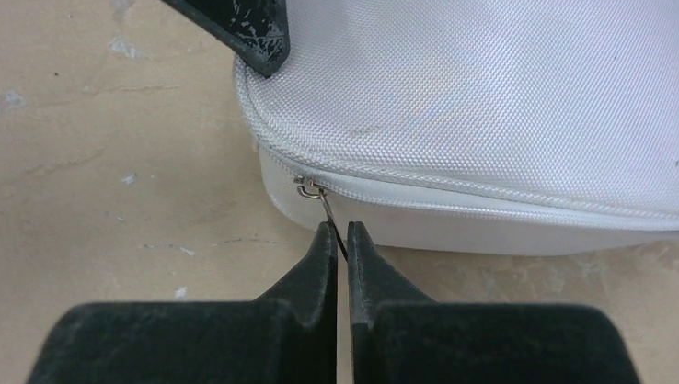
The surface at [86, 138] appears at a camera distance of twenty-three centimetres.
In camera coordinates, the surface at [51, 223] has a depth of twenty-one centimetres.
The depth of the surface at [455, 77] is fifteen centimetres.
The surface at [271, 58] lies at roughly thirteen centimetres from the camera.
Comparing how far the surface at [659, 91] and the surface at [470, 85] are from the camera, the nearer is the surface at [470, 85].
The surface at [85, 265] lies at a distance from the surface at [659, 91] of about twenty-nine centimetres.
The camera is separated from the surface at [85, 265] by twenty-one centimetres.
